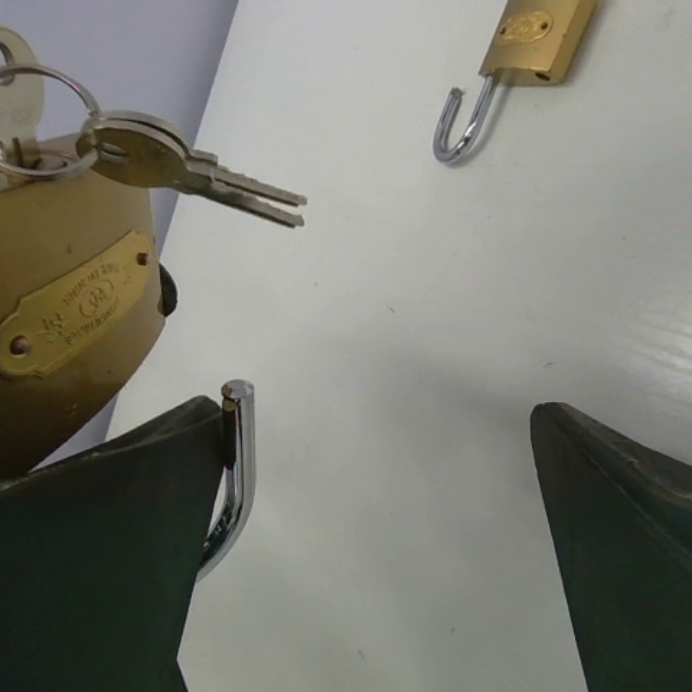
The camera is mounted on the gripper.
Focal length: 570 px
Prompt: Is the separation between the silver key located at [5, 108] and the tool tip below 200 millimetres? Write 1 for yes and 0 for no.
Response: 1

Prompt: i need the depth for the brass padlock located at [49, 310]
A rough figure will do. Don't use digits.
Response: One hundred one millimetres.

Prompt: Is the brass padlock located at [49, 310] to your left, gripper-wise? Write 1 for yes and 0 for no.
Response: 1

